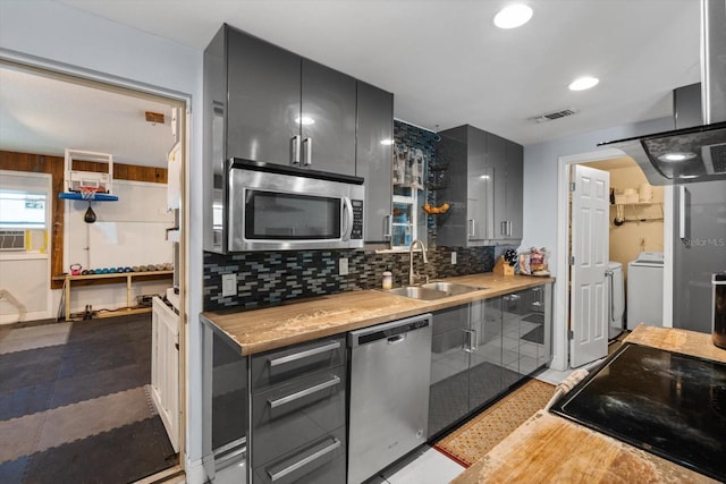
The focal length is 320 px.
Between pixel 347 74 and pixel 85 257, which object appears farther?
pixel 85 257

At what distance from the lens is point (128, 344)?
12.8 feet

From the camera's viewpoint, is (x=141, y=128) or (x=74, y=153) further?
(x=74, y=153)

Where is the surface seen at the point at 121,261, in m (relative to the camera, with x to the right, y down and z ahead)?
(-4.07, 0.33, 5.45)

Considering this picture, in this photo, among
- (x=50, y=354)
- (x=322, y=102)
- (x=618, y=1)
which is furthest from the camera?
(x=50, y=354)

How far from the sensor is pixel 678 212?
233 centimetres

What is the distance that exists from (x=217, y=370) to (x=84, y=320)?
15.7 feet

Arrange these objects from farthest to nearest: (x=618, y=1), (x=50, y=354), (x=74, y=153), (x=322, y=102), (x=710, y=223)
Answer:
(x=74, y=153) > (x=50, y=354) > (x=710, y=223) > (x=322, y=102) > (x=618, y=1)

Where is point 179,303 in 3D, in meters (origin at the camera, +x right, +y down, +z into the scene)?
(-1.05, 0.35, 1.85)

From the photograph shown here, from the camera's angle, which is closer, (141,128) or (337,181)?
(337,181)

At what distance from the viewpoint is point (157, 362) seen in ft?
7.95

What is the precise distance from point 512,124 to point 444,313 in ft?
6.15

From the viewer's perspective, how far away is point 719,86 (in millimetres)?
968

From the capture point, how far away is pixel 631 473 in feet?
2.16

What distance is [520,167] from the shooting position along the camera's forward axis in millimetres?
3480

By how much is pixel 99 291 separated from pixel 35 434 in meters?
3.82

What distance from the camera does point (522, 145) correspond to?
3.50m

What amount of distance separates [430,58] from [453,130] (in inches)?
49.6

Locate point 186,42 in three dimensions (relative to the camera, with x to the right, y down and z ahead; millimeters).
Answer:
(-914, -1035, 1672)

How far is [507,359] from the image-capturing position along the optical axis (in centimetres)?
267

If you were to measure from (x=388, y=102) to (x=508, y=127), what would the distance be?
4.57 ft

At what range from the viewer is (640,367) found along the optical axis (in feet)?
3.94

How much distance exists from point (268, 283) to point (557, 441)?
1.63 m
